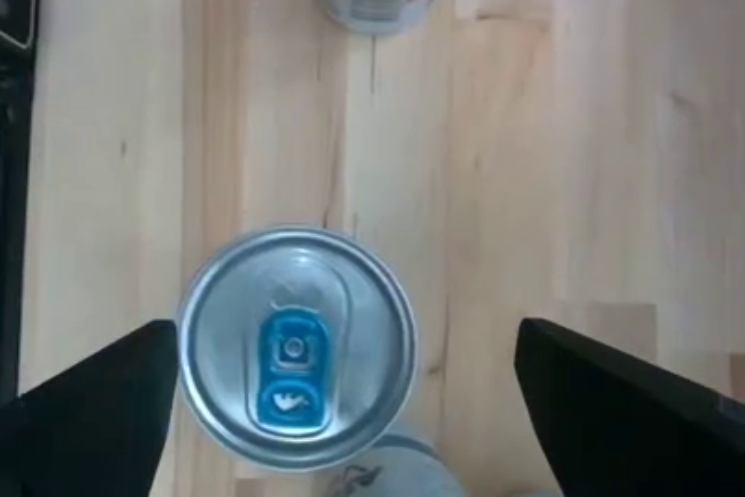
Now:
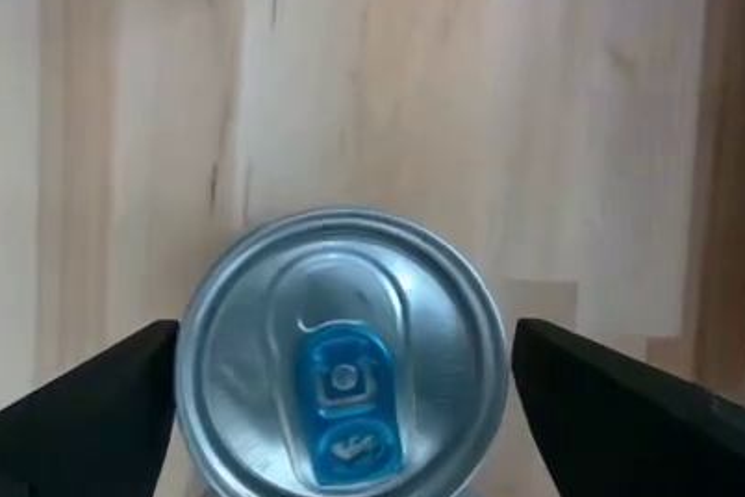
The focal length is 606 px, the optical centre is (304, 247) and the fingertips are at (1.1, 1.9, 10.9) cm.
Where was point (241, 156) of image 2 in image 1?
[348, 201]
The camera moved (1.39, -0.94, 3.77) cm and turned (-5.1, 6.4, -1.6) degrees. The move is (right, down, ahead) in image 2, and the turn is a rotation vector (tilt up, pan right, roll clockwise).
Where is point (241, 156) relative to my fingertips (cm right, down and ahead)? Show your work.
Match in image 1: (348, 201)
Lens distortion: small
Corrected for the turn = (348, 201) rotated by (5.1, -6.4, 1.6) degrees = (282, 147)
Parallax in x = 282 - 241 = 41 px
Pixels from centre = 282 - 304 = -22 px
Depth = (focal length * move right - pixels from centre * move ahead) / parallax = (606 * 1.39 - (-22) * 3.77) / 41 = (842.34 - (-82.94)) / 41 = 925.28 / 41 = 22.6 cm
Right of the camera = (x - centre x) * depth / focal length = (241 - 304) * 22.6 / 606 = -2.3 cm
Down from the camera = (y - centre y) * depth / focal length = (156 - 247) * 22.6 / 606 = -3.4 cm
From the fingertips = (right, down, depth) - fingertips = (-2.3, -3.4, 22.6) - (1.1, 1.9, 10.9) = (-3.4, -5.3, 11.7) cm
Between the fingers? no
